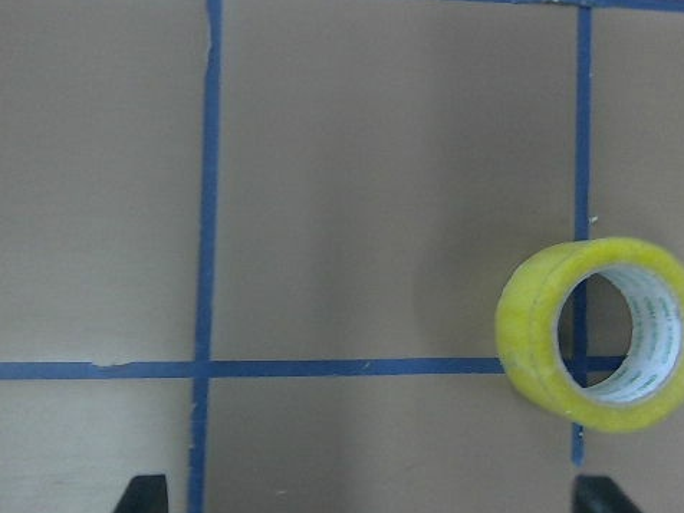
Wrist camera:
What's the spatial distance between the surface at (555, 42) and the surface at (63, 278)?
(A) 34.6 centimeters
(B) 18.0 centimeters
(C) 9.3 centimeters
A
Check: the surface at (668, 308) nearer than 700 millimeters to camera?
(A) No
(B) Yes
B
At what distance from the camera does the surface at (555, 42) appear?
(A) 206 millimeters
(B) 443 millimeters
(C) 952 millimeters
B
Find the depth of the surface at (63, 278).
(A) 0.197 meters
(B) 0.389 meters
B
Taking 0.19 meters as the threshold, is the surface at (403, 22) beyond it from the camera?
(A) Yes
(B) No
A
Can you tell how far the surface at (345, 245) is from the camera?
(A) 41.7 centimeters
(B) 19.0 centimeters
A
